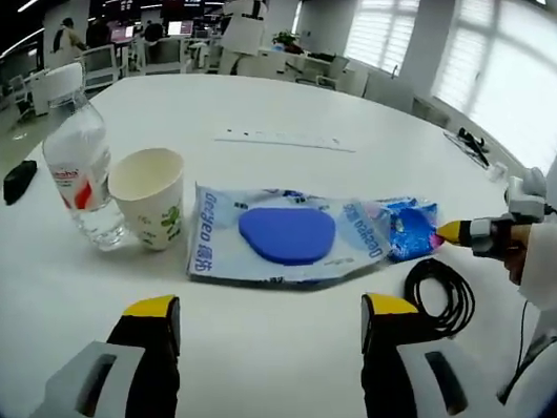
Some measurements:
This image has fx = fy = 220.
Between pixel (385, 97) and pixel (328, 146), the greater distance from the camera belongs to pixel (385, 97).
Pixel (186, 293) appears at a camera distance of 178mm.
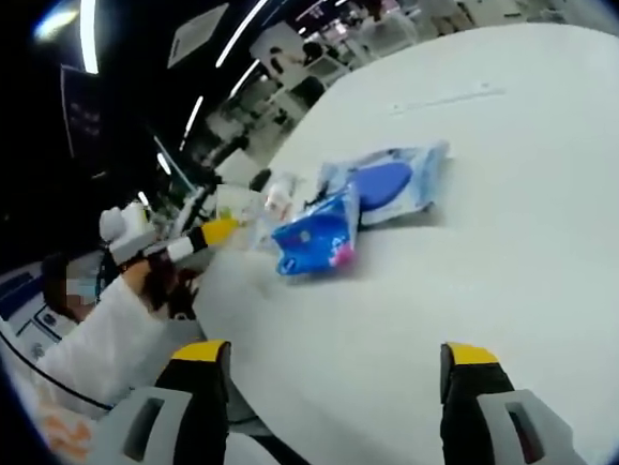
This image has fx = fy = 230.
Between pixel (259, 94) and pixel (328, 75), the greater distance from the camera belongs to pixel (259, 94).
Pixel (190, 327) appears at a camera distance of 513mm.
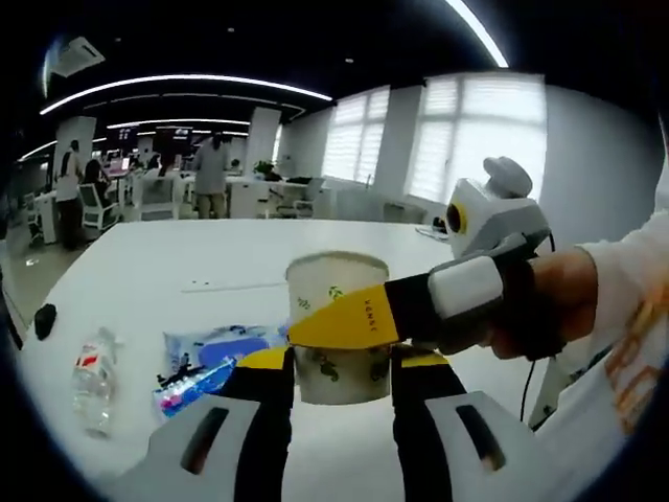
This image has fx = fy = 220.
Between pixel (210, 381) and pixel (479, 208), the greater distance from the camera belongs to pixel (210, 381).
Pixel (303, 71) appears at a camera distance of 3033mm.
